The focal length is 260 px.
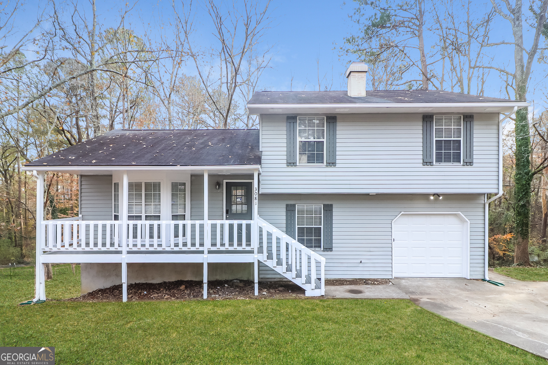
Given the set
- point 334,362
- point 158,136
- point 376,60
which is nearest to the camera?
point 334,362

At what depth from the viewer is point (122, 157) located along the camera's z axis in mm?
6859

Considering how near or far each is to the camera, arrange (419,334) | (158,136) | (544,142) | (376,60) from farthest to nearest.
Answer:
(376,60) → (544,142) → (158,136) → (419,334)

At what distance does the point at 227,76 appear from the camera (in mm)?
15180

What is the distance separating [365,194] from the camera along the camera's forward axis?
25.0ft

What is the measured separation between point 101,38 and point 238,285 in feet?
38.9

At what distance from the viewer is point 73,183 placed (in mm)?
15352

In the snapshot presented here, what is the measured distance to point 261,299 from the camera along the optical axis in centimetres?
620

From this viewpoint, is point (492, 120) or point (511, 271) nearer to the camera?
point (492, 120)

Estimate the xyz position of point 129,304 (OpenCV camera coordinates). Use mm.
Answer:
(-3339, 2832, 6039)

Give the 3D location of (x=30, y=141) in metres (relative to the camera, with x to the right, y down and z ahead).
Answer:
(-12.88, -2.15, 13.80)

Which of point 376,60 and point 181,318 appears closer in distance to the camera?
point 181,318

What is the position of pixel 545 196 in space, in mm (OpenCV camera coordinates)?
(14851, 757, 14297)

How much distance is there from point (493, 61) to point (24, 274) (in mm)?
25997

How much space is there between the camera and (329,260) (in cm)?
770

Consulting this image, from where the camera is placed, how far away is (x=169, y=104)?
15234 millimetres

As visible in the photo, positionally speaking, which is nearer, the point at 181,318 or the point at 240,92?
the point at 181,318

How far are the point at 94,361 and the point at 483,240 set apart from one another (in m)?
9.63

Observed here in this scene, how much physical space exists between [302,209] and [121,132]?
7.01m

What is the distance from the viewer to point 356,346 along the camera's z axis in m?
4.17

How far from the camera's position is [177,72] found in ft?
49.8

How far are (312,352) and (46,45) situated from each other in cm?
1213

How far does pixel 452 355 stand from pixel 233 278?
5.61 m
